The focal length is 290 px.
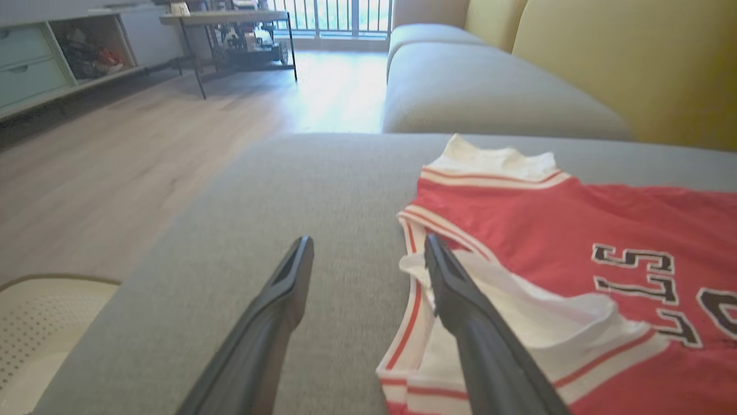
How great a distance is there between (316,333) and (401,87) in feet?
2.436

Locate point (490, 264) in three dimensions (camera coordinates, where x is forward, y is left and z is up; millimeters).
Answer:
(195, -83, -39)

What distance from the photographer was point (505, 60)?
1.045m

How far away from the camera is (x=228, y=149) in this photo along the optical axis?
127.7 cm

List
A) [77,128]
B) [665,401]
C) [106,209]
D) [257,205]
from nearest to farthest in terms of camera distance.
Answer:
[665,401], [257,205], [106,209], [77,128]

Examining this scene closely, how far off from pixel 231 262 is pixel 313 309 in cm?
9.0

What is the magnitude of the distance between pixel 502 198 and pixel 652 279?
0.128 meters

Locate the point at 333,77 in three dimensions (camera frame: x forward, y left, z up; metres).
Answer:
(2.264, 0.287, 1.049)

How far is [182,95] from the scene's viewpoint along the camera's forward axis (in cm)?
189.3

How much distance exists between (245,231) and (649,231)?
364mm

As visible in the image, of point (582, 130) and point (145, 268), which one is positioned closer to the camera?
point (145, 268)

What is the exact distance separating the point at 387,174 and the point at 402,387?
224 millimetres

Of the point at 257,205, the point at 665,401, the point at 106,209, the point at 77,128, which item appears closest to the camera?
the point at 665,401

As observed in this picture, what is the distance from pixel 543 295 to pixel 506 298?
0.021 metres

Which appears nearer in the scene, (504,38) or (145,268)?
(145,268)

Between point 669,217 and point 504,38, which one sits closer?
point 669,217

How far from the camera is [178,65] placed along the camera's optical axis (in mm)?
2402

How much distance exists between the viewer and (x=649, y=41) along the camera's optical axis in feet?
2.033

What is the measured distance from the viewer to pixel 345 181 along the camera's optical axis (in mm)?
329

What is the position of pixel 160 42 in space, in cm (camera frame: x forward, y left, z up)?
(203.5, 157.3, 124.8)

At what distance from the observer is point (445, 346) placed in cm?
16.8

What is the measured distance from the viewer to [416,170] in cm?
34.2

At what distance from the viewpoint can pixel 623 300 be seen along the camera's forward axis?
0.650ft
